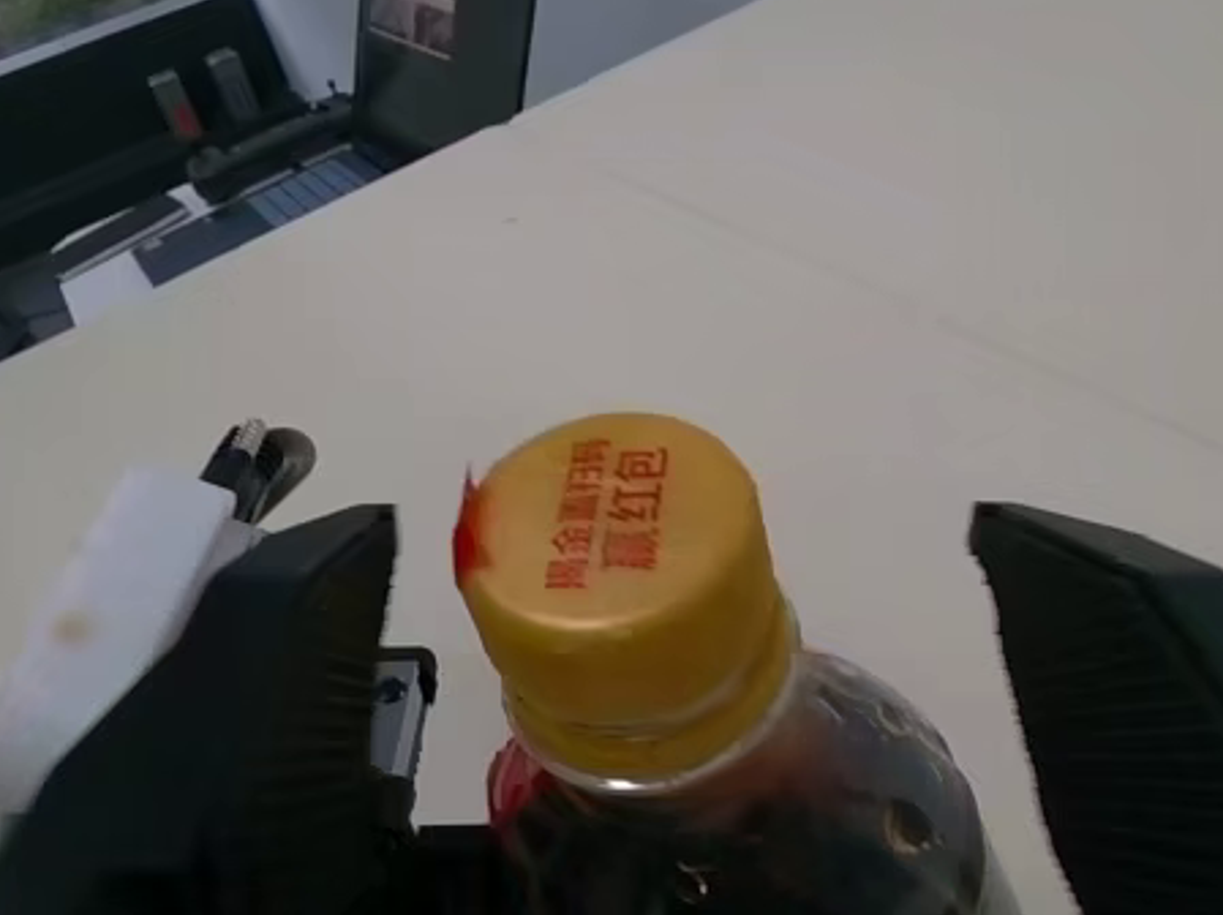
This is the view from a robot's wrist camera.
Question: For my lab report, what is the width of the yellow cap seen at (616,573)?
Answer: ~26 mm

Question: What's the depth to the bottle?
Answer: ~108 mm

Question: how far is the yellow cap seen at (616,573) from the bottle seen at (755,883) in real life
Answer: ~43 mm

Question: Give me the depth of the yellow cap seen at (616,573).
Answer: ~87 mm

